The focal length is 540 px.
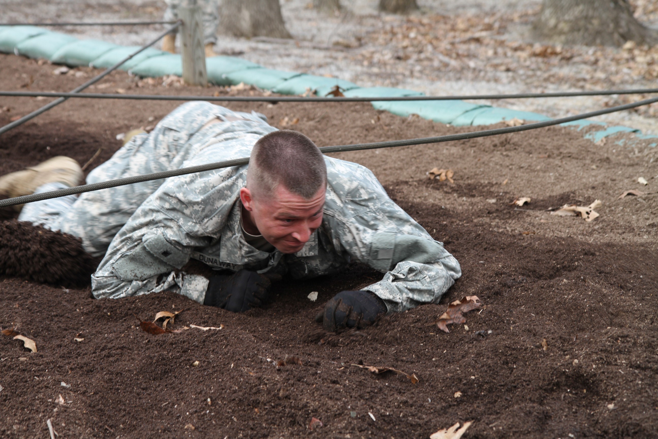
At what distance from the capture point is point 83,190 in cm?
195

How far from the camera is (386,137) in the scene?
187 inches

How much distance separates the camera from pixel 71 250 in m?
2.79

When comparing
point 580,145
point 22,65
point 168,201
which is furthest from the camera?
point 22,65

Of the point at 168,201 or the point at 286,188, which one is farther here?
the point at 168,201

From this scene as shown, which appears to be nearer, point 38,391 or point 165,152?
point 38,391

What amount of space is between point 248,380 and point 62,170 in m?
2.40

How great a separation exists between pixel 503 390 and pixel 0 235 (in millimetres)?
2535

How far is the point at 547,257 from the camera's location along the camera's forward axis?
2.67 m

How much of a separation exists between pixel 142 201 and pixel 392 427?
198cm

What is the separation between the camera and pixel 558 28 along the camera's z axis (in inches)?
343

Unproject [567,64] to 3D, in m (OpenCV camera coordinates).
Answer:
(3.43, -2.22, 7.69)

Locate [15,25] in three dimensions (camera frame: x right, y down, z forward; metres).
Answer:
(-3.00, -1.86, 5.13)

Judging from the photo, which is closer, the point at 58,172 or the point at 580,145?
the point at 58,172

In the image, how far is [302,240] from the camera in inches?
87.7

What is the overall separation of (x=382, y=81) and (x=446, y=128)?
2.48 m

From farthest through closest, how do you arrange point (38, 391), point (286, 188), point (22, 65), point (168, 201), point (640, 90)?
point (22, 65) > point (640, 90) > point (168, 201) > point (286, 188) > point (38, 391)

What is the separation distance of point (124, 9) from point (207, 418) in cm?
1270

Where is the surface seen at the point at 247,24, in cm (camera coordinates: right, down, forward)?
(-147, -353, 971)

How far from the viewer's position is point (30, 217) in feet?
10.3

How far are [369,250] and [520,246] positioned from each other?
3.04 ft

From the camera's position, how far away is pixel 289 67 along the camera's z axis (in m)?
7.75

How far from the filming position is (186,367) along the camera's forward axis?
6.45 ft
